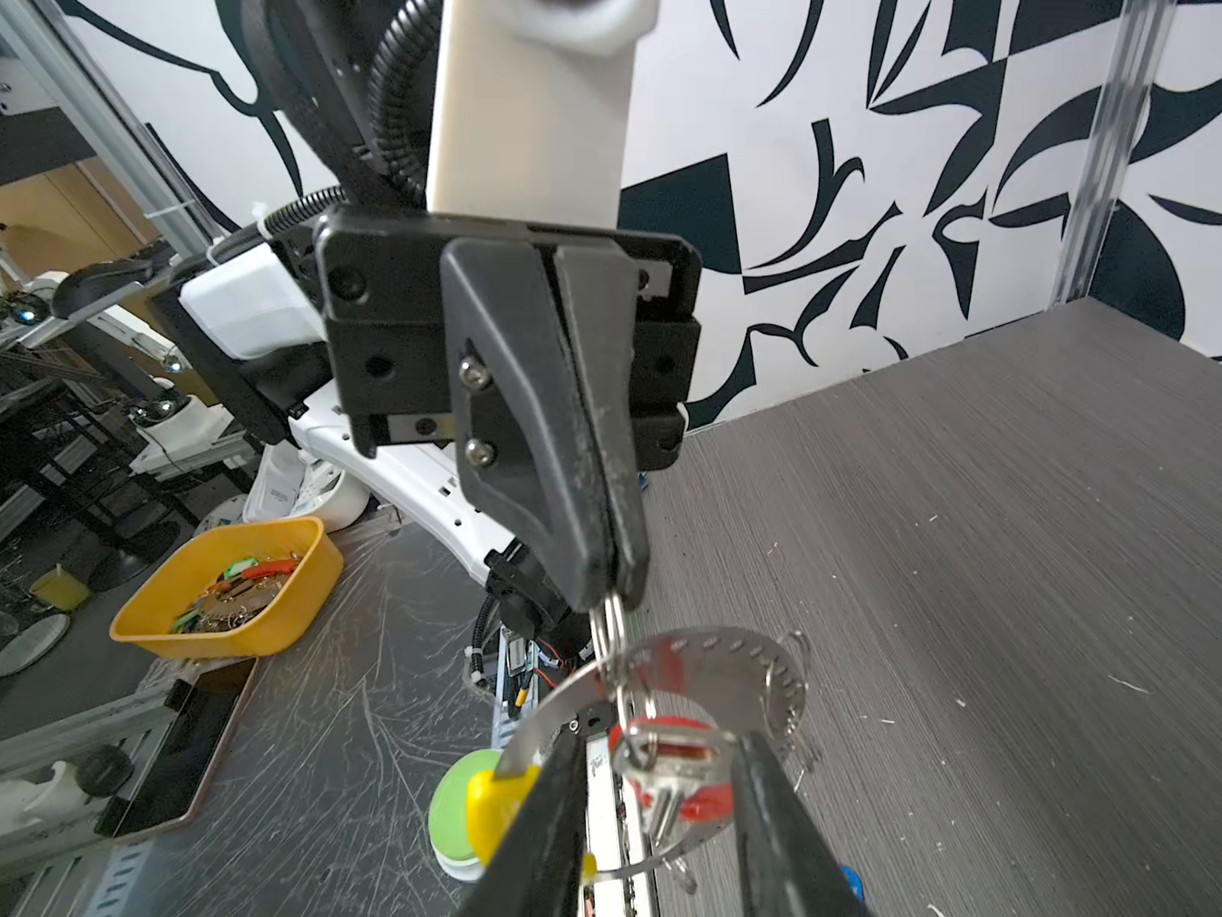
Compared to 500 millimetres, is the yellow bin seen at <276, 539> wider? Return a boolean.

false

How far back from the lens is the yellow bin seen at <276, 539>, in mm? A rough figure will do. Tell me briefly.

It's 687 millimetres away.

